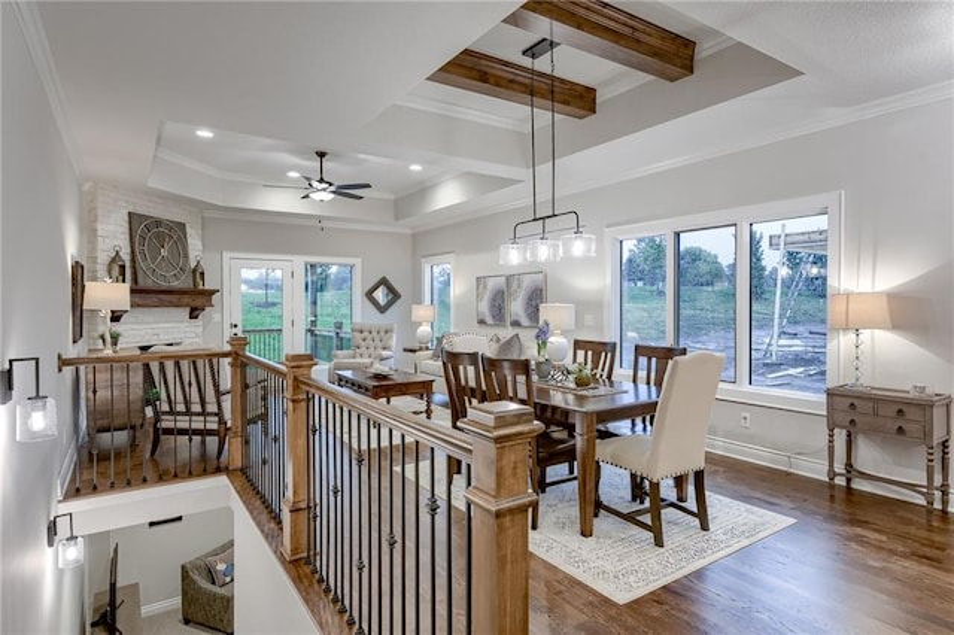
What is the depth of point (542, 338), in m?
4.297
